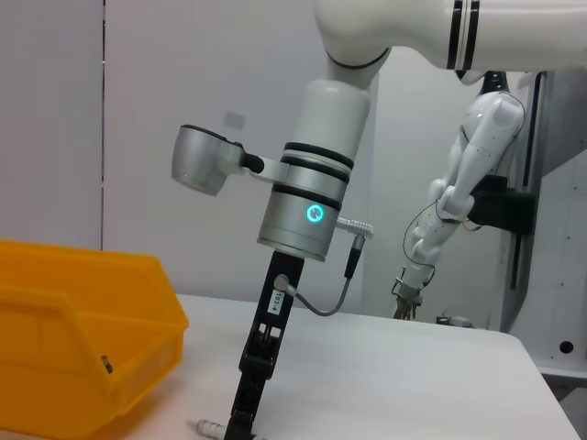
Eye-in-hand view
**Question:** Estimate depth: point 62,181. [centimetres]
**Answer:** 83.9 cm

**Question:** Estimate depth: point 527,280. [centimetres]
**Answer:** 201.5 cm

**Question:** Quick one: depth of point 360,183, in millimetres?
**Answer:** 817 mm

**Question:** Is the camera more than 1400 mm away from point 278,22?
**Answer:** nope

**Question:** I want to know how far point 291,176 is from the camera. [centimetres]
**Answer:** 43.4 cm

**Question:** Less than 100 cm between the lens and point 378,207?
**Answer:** nope

